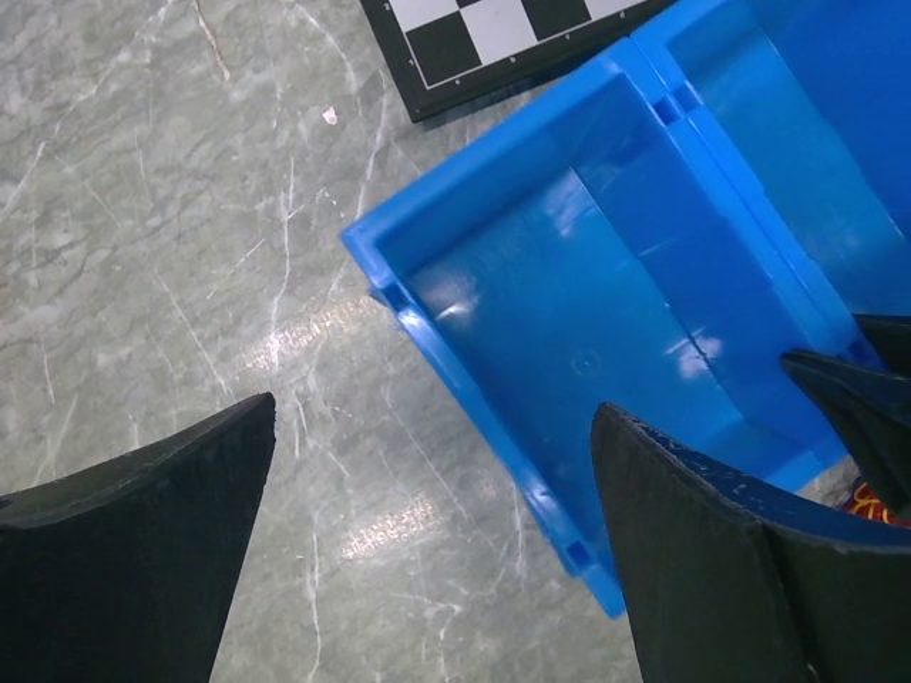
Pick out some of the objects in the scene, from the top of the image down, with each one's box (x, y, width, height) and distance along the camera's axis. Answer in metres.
black and white checkerboard: [362, 0, 311, 121], 0.325 m
blue plastic bin: [343, 0, 531, 615], 0.350 m
blue plastic bin: [635, 0, 276, 314], 0.350 m

